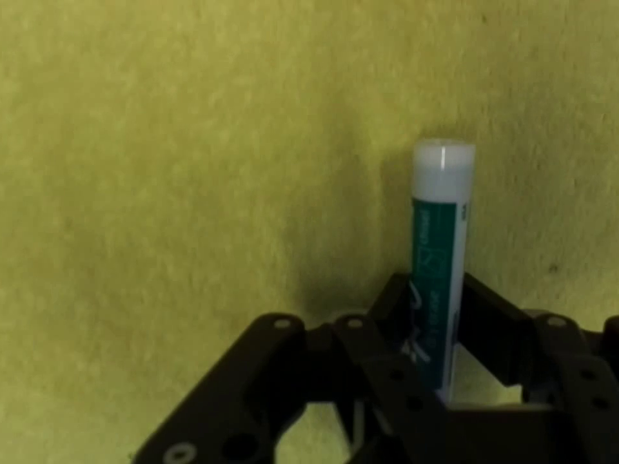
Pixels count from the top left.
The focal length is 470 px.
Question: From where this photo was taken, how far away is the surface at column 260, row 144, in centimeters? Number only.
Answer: 15.6

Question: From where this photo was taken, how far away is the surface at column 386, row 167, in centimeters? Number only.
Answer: 16.3

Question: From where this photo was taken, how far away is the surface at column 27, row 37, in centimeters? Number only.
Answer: 14.2

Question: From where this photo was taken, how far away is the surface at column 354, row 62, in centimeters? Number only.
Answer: 15.3

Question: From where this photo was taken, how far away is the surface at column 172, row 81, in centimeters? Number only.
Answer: 14.9

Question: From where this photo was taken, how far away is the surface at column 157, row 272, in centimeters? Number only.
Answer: 16.4

